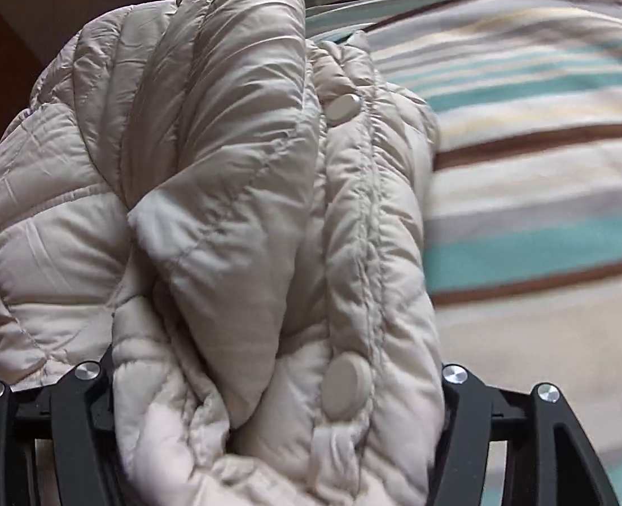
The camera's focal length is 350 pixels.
Q: Let me know the depth of the point at (499,468). Tell me briefly.
A: Somewhere near 8.9 cm.
Q: Let me know the depth of the point at (254,401). Tell me briefly.
A: Somewhere near 8.0 cm.
Q: Let me know the depth of the point at (66,29). Tell me briefly.
A: Somewhere near 104.8 cm.
Q: Let me know the depth of the point at (262,472). Tell me briefly.
A: Somewhere near 6.7 cm.
